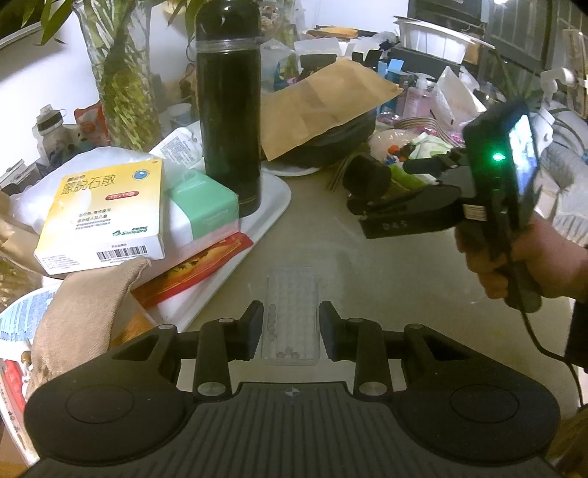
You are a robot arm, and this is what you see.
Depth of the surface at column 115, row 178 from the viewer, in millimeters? ~201 mm
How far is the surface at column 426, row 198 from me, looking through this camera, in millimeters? ~193 mm
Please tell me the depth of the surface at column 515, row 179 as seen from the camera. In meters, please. ~0.124 m
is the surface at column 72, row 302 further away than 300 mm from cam no
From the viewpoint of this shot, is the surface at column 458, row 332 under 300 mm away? yes
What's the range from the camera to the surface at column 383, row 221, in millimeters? ~207 mm
